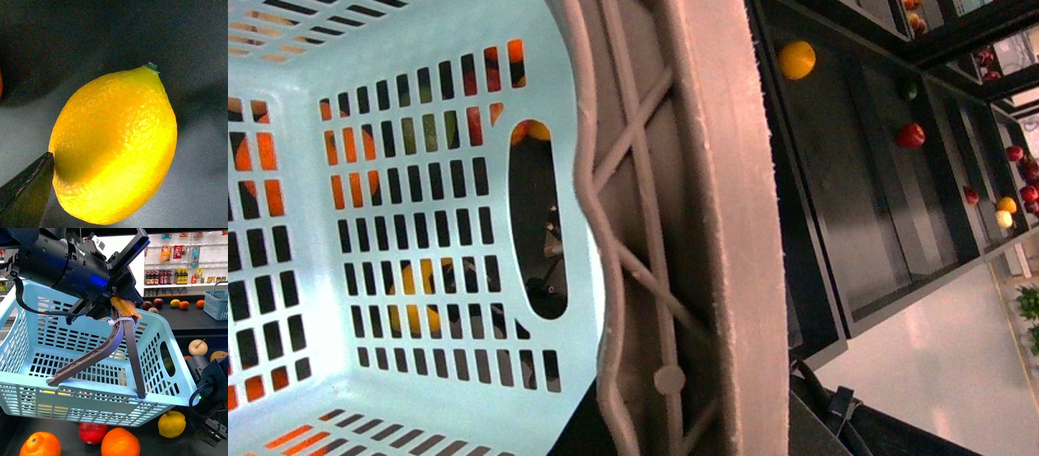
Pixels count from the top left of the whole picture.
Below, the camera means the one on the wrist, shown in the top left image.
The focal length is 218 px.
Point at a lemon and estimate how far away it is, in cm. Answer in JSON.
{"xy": [115, 142], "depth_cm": 8.7}
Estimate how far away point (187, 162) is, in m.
0.143
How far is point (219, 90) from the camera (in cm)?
12.7
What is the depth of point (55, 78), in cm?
16.5
